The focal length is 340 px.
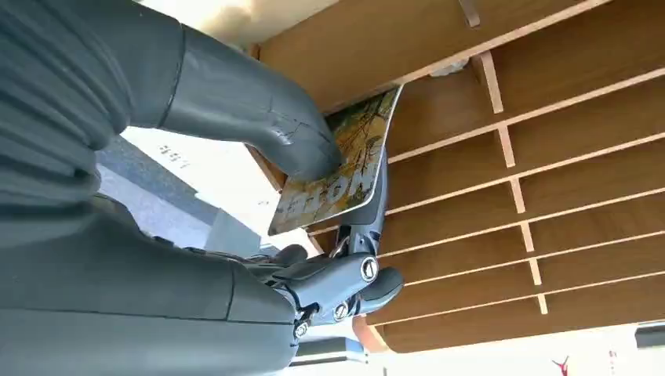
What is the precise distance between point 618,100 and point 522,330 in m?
0.148

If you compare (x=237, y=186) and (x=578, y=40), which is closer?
(x=578, y=40)

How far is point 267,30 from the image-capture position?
7.06 inches

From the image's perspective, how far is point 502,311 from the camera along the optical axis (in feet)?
0.725

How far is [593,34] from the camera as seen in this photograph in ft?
0.398

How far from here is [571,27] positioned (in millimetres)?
126

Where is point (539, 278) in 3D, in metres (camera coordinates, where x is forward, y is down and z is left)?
(0.193, 0.051, -0.118)

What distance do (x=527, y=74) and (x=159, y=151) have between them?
199mm

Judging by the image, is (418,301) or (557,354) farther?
(557,354)

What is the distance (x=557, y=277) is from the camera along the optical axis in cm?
19.4

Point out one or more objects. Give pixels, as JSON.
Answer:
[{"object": "picture card", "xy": [346, 160]}]

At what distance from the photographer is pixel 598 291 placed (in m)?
0.205

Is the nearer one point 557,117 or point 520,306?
point 557,117

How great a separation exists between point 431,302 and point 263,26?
19.0 cm

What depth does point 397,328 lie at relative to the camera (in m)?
0.243

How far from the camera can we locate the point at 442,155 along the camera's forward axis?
156 millimetres

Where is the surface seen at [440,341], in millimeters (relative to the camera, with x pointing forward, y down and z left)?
(229, 103, -73)

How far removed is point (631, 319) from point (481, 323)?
81mm
